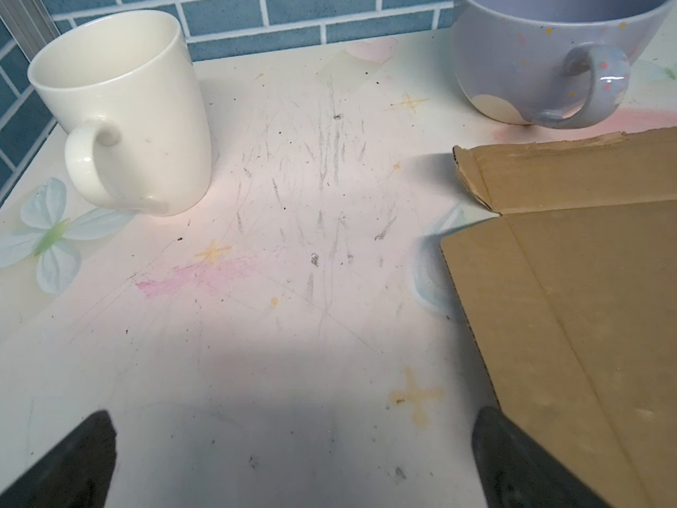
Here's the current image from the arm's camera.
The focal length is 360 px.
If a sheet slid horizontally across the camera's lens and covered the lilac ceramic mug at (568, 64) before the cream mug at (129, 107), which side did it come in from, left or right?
right
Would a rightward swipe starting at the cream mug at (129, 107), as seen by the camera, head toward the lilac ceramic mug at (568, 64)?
yes
